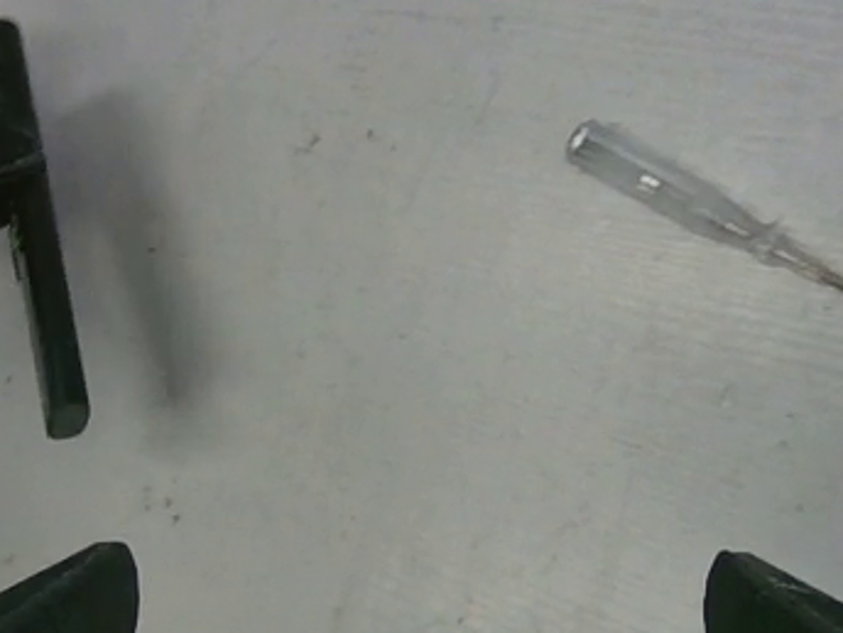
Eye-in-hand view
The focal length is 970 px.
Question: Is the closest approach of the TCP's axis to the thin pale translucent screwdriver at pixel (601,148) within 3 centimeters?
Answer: no

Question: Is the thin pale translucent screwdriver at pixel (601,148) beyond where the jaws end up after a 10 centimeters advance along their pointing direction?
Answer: yes

